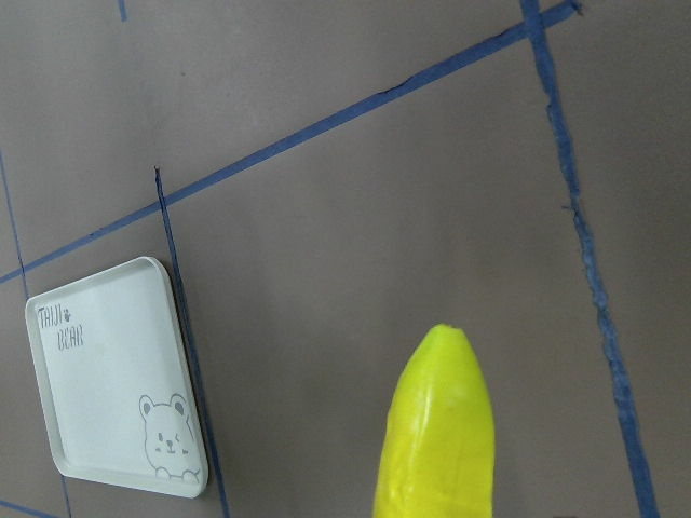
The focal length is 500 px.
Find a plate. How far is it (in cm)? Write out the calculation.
Location: (104, 331)
Edge pixels: (92, 276), (135, 488)
Apparent size = sqrt((135 - 92)^2 + (488 - 276)^2) = 216 px
Actual size: about 27.2 cm
Depth = focal length * actual size / apparent size = 500 * 27.2 / 216 = 63.0 cm
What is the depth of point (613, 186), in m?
0.281
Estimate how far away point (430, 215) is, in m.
0.350
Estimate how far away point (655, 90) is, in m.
0.264
